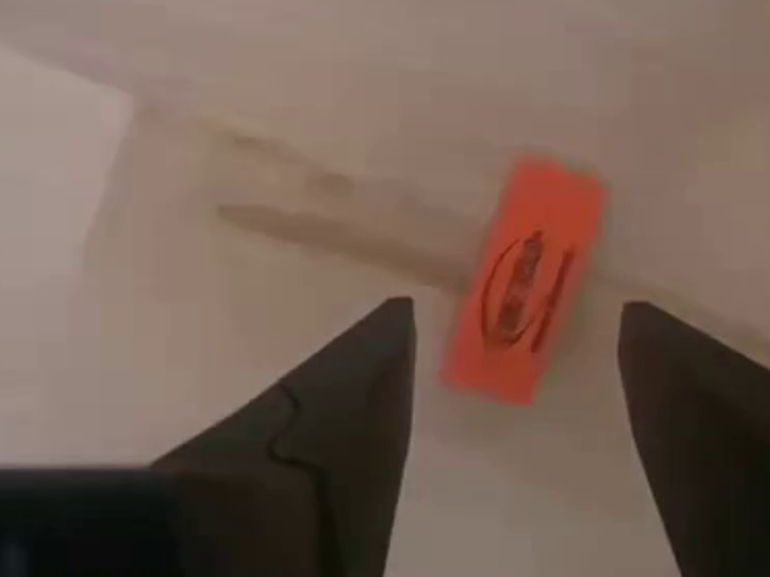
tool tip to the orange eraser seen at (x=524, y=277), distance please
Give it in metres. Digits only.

0.039

